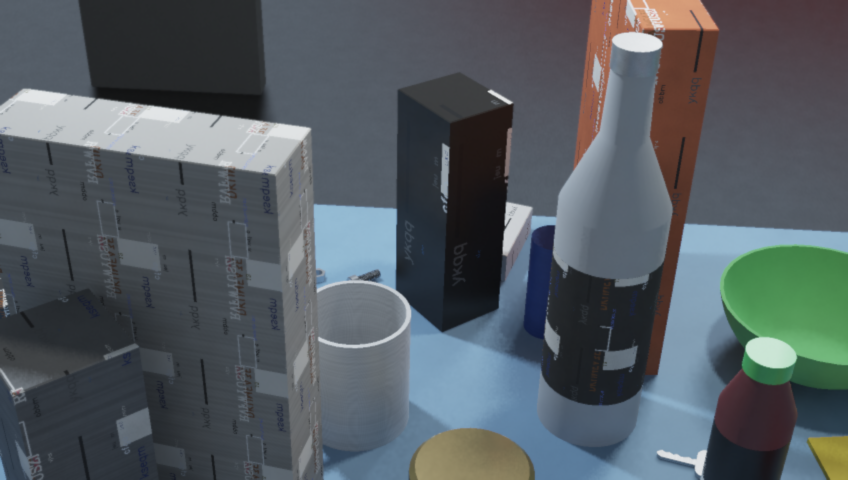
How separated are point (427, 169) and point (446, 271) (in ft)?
0.283

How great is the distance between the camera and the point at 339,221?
1062mm

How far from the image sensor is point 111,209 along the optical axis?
24.17 inches

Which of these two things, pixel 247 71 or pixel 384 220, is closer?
pixel 384 220

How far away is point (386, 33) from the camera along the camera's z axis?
12.317 ft

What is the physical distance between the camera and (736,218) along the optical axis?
278.6cm

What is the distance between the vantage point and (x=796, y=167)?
302.0 cm

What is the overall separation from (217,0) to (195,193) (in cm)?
269.9

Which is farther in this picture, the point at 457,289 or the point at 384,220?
the point at 384,220

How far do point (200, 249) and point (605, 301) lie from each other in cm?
27.8

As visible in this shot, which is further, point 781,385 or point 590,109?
point 590,109

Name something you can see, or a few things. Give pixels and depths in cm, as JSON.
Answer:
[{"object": "box", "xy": [451, 197], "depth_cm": 85.0}]

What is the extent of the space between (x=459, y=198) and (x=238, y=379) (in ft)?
0.874

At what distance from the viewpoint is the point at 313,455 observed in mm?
733

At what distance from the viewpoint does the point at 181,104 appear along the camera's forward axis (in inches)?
128.33

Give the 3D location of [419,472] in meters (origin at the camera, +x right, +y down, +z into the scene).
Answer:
(-0.003, 0.155, 0.733)

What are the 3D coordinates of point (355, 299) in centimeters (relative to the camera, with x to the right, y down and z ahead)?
(-5.1, 4.4, 81.9)

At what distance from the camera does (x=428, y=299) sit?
919 mm
